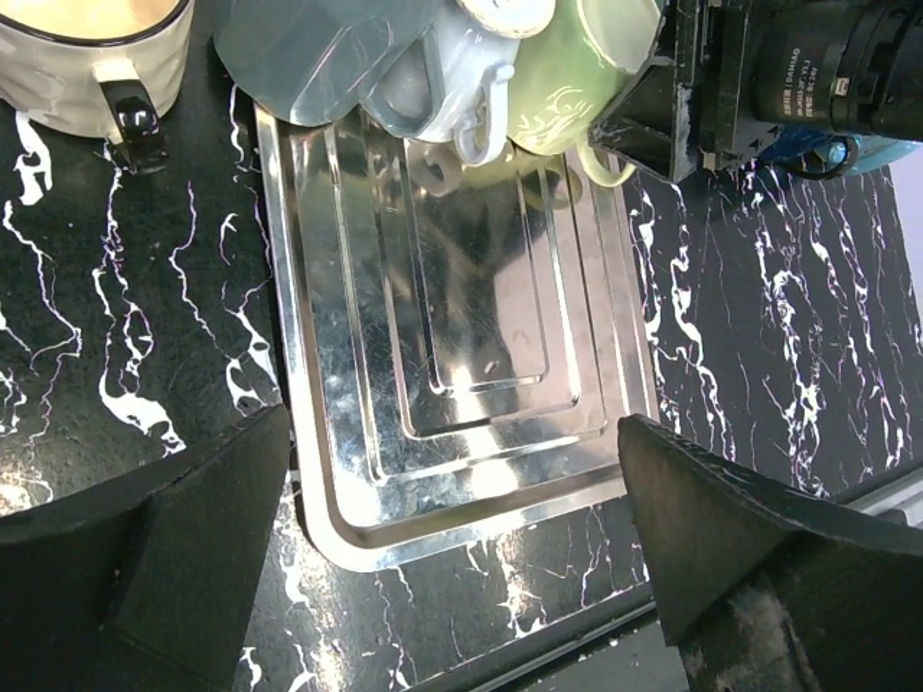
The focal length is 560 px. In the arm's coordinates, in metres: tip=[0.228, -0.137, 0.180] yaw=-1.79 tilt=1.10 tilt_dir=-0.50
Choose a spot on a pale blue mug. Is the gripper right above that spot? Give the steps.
Pale blue mug: pixel (447, 72)
Going straight down, the gripper lands at: (307, 431)
Error right in the picture ≈ 0.049 m
Error up in the picture ≈ 0.188 m
Picture right, in the arm's axes = (cos(yaw), sin(yaw)) = (cos(-1.79), sin(-1.79)) = (-0.217, -0.976)
Picture up, in the arm's axes = (-sin(yaw), cos(yaw)) = (0.976, -0.217)
Move = error right × picture right + error up × picture up = 0.049 × (-0.217, -0.976) + 0.188 × (0.976, -0.217) = (0.173, -0.089) m
New position = tip + move = (0.228, -0.137) + (0.173, -0.089) = (0.401, -0.226) m
Length of the move = √(0.173² + (-0.089)²) = 0.195 m
Lined up (within 0.02 m)? 0.195 ≥ 0.02, so no
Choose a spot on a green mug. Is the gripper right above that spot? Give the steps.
Green mug: pixel (570, 87)
Going straight down, the gripper lands at: (307, 431)
Error right in the picture ≈ 0.124 m
Error up in the picture ≈ 0.201 m
Picture right, in the arm's axes = (cos(yaw), sin(yaw)) = (cos(-1.79), sin(-1.79)) = (-0.217, -0.976)
Picture up, in the arm's axes = (-sin(yaw), cos(yaw)) = (0.976, -0.217)
Move = error right × picture right + error up × picture up = 0.124 × (-0.217, -0.976) + 0.201 × (0.976, -0.217) = (0.169, -0.165) m
New position = tip + move = (0.228, -0.137) + (0.169, -0.165) = (0.397, -0.302) m
Length of the move = √(0.169² + (-0.165)²) = 0.236 m
Lined up (within 0.02 m)? 0.236 ≥ 0.02, so no
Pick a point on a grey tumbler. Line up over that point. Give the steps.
Grey tumbler: pixel (310, 58)
Going straight down, the gripper lands at: (307, 431)
Error right in the picture ≈ -0.023 m
Error up in the picture ≈ 0.168 m
Picture right, in the arm's axes = (cos(yaw), sin(yaw)) = (cos(-1.79), sin(-1.79)) = (-0.217, -0.976)
Picture up, in the arm's axes = (-sin(yaw), cos(yaw)) = (0.976, -0.217)
Move = error right × picture right + error up × picture up = -0.023 × (-0.217, -0.976) + 0.168 × (0.976, -0.217) = (0.169, -0.014) m
New position = tip + move = (0.228, -0.137) + (0.169, -0.014) = (0.397, -0.151) m
Length of the move = √(0.169² + (-0.014)²) = 0.170 m
Lined up before moving (within 0.02 m)? 0.170 ≥ 0.02, so no
